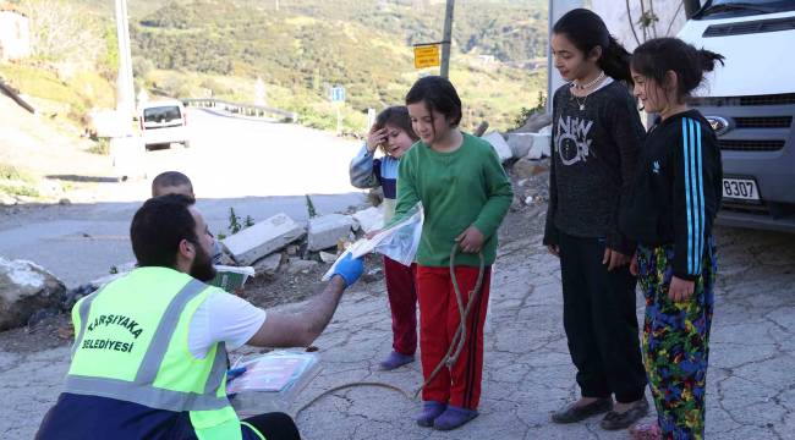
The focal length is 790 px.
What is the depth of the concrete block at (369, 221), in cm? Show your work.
Opposite edges: (353, 219), (380, 209)
Actual span ≈ 29.7 cm
Apparent span = √((380 − 353)² + (219 − 209)²) = 29 px
Depth = focal length × actual span ÷ apparent span = 790 × 29.7 ÷ 29 = 809.1 cm
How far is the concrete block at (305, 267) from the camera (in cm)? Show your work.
Opposite edges: (287, 266), (319, 266)
Actual span ≈ 30.7 cm
Apparent span = 319 − 287 = 32 px
Depth = focal length × actual span ÷ apparent span = 790 × 30.7 ÷ 32 = 757.9 cm
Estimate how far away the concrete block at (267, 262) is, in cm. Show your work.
Opposite edges: (255, 271), (282, 257)
Actual span ≈ 29.0 cm
Apparent span = √((282 − 255)² + (271 − 257)²) = 30 px
Depth = focal length × actual span ÷ apparent span = 790 × 29.0 ÷ 30 = 763.7 cm
